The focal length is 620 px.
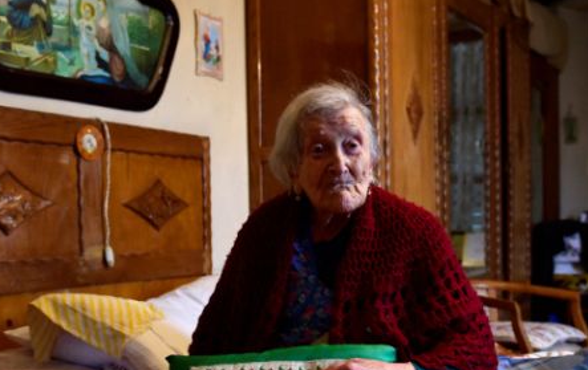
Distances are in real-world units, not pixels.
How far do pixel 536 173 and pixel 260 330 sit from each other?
4028mm

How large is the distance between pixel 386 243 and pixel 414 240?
0.06 m

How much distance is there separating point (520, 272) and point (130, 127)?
3071 millimetres

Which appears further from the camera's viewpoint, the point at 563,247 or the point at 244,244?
the point at 563,247

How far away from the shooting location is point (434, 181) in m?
3.31

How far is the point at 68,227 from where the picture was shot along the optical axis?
7.07 feet

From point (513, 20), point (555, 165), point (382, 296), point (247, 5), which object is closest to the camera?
point (382, 296)

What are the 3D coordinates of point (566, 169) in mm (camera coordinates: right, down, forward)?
(2320, -130, 5344)

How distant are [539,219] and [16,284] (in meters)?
4.11

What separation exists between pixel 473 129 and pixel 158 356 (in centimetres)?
273

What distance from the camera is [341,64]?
2879 mm

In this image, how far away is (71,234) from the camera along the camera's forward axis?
2.16m

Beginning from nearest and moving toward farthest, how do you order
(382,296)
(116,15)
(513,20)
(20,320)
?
1. (382,296)
2. (20,320)
3. (116,15)
4. (513,20)

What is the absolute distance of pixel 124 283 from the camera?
2.31 metres

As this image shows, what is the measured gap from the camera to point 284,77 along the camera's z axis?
2957 mm

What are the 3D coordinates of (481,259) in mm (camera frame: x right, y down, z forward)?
(1159, 463, 3825)

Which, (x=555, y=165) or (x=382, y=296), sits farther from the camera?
(x=555, y=165)

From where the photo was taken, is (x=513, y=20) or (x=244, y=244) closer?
(x=244, y=244)

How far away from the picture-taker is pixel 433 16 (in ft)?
10.9

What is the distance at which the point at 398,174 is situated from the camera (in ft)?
9.68

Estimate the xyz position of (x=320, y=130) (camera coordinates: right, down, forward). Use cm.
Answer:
(7, -14, 156)

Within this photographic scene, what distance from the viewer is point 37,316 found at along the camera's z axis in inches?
68.4

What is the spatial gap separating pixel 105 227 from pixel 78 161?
0.86 feet
